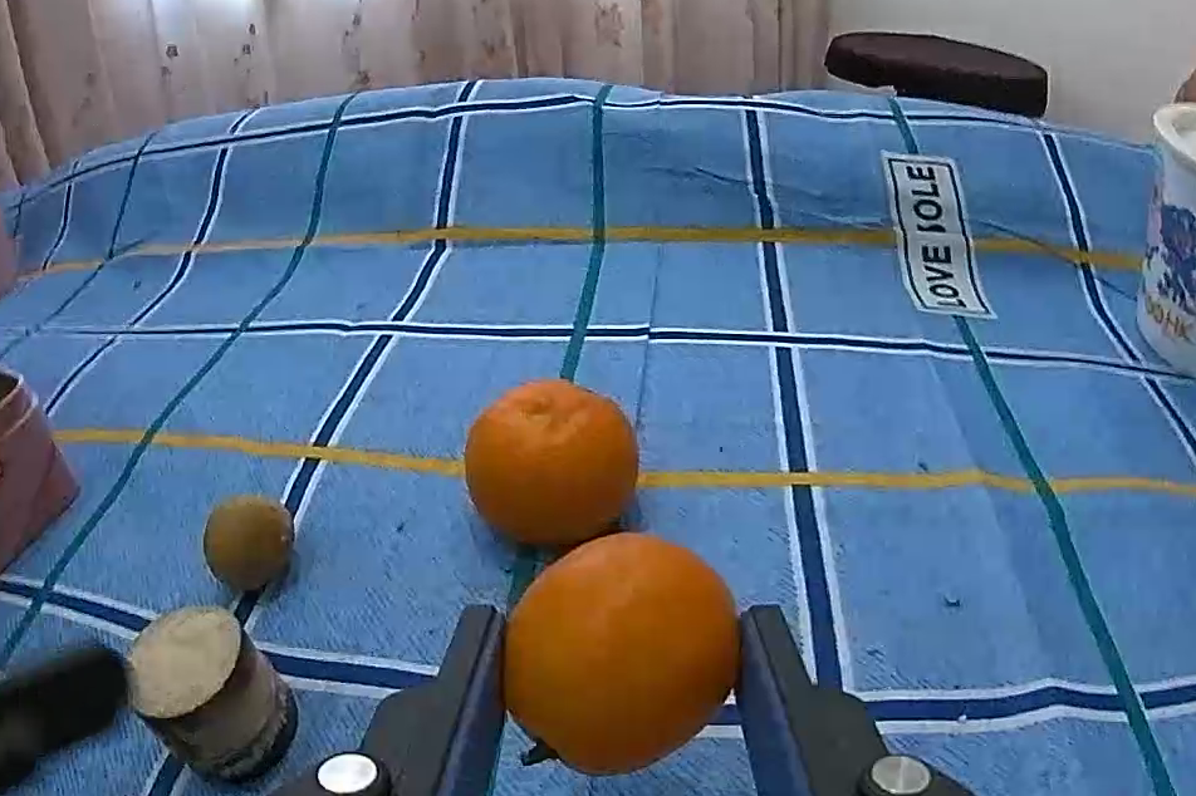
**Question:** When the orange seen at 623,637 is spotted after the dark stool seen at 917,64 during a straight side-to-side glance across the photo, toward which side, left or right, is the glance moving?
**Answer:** left

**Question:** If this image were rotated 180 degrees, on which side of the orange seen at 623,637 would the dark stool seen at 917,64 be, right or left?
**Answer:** left

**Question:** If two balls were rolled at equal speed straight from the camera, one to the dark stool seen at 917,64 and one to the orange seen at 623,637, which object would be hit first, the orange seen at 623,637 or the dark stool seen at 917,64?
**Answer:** the orange

